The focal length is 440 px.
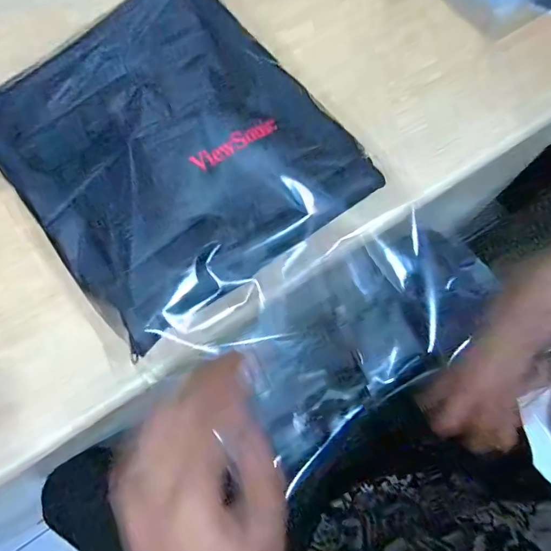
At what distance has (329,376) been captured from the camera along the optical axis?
0.379 meters

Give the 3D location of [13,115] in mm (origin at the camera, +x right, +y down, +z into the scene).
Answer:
(-236, -144, 381)

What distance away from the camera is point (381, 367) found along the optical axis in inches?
14.92

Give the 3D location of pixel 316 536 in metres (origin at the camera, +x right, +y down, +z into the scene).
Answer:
(0.039, 0.249, 0.426)

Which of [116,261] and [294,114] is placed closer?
[116,261]

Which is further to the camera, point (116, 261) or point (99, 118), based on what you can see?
point (99, 118)

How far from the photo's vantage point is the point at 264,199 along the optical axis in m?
0.362

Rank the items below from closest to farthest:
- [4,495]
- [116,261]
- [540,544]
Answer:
[540,544], [116,261], [4,495]

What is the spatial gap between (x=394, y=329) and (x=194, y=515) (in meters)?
0.242

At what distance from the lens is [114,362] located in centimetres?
35.1

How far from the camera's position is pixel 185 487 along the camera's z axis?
0.188 m

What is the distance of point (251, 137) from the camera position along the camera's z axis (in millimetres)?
364

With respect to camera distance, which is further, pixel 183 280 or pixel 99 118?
pixel 99 118

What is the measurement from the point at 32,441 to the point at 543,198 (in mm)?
786

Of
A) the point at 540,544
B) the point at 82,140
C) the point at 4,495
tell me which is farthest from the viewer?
the point at 4,495

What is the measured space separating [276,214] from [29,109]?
0.802 feet

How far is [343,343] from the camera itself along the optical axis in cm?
38.4

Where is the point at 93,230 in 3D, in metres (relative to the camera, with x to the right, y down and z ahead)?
(-0.146, -0.036, 0.343)

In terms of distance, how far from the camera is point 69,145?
37.0cm

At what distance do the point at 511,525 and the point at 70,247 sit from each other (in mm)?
378

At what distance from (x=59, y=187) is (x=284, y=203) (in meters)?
0.190

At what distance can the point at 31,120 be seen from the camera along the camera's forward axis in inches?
14.95
